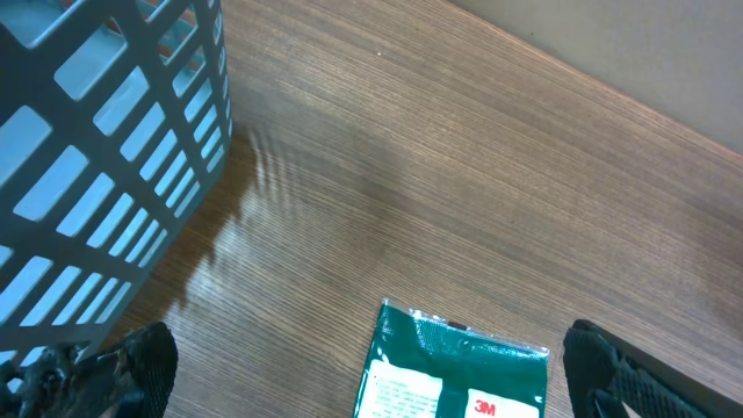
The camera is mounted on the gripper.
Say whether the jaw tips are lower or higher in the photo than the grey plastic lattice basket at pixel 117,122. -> lower
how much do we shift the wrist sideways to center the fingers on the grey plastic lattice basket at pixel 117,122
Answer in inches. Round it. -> left: 4 inches
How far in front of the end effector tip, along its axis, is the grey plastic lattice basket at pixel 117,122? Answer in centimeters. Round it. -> 7 centimeters
